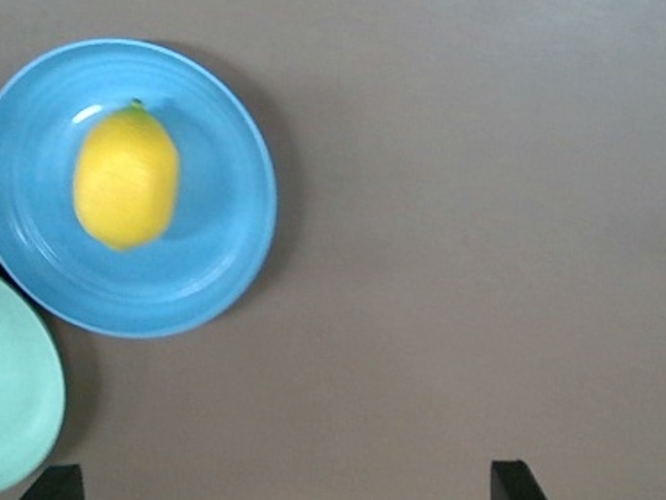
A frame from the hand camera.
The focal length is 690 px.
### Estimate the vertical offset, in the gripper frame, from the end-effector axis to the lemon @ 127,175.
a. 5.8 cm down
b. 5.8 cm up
b

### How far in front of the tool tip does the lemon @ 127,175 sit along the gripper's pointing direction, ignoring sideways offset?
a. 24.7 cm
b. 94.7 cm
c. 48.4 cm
a

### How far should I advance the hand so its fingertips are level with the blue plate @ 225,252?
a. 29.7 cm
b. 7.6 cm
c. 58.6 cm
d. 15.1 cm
a

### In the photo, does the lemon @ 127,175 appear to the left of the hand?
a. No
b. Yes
b

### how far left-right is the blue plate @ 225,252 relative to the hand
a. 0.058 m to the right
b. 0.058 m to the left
b

